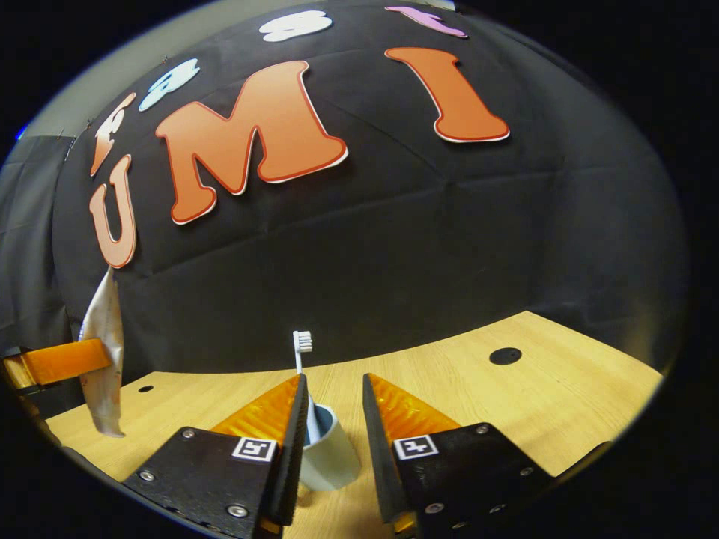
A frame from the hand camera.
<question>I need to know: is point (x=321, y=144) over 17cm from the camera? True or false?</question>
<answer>True.</answer>
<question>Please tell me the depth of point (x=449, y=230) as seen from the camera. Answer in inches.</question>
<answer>Estimated at 15.9in.</answer>
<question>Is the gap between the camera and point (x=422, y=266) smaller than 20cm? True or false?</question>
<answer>False.</answer>
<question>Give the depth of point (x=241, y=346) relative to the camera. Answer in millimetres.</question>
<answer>I'd estimate 485mm.</answer>
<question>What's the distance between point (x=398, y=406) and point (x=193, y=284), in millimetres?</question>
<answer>Roughly 520mm.</answer>
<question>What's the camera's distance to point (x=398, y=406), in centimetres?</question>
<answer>Looks like 9.8cm.</answer>
